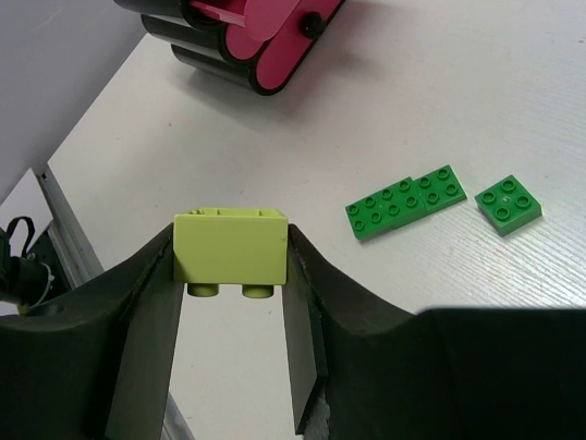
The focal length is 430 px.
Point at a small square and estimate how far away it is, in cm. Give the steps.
Pixel: (505, 203)
Endpoints: (496, 184), (522, 226)
Apparent size = sqrt((522 - 496)**2 + (226 - 184)**2) = 49 px
Real size ~ 3.5 cm
Depth = focal length * real size / apparent size = 430 * 3.5 / 49 = 30.7 cm
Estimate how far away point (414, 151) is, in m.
0.393
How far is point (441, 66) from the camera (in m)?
0.414
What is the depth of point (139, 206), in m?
0.591
